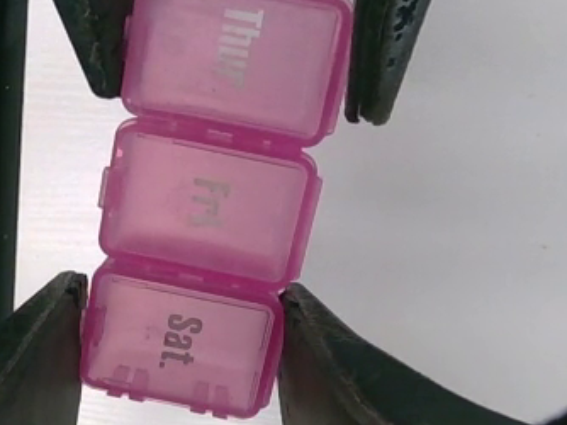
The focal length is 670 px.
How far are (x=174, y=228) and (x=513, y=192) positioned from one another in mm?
242

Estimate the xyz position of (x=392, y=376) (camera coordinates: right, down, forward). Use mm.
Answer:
(15, 22, 93)

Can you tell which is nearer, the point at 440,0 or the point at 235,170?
the point at 235,170

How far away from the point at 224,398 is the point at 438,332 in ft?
0.700

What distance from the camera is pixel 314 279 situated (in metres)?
0.328

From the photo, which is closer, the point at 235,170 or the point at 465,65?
the point at 235,170

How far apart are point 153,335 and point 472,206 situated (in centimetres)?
23.2

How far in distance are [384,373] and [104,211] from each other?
0.205 ft

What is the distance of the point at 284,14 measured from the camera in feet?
0.388

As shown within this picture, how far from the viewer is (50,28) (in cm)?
32.2

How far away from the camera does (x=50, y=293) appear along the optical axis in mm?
126

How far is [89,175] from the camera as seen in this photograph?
1.059 feet

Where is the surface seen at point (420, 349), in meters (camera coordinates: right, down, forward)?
(0.064, 0.066, 0.330)

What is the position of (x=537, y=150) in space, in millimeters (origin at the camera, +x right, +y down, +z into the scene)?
(118, -29, 331)

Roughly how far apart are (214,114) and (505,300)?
24.7cm

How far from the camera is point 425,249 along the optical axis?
0.330m

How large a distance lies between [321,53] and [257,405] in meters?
0.071

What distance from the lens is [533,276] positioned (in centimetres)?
33.2

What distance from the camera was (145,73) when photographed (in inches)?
4.69

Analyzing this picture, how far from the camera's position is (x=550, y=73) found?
13.04 inches
